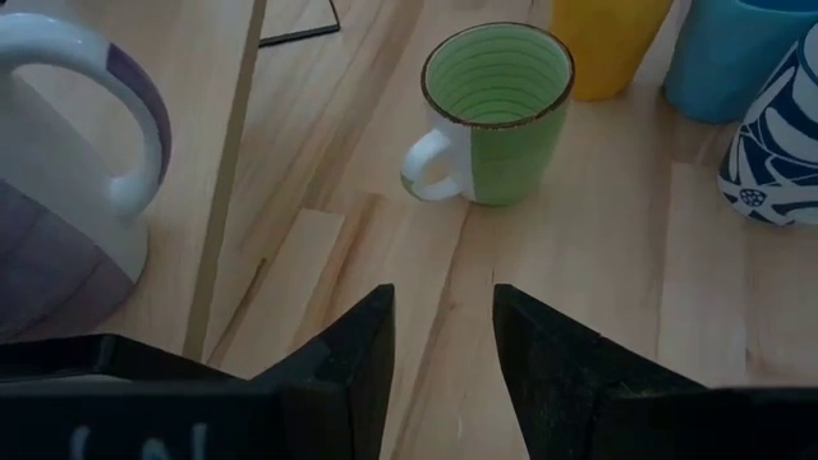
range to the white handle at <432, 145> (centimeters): 24.0
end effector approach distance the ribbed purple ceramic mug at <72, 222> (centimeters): 1.4
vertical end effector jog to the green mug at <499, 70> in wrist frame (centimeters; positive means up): +6.4
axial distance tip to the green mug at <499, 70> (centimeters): 19.5
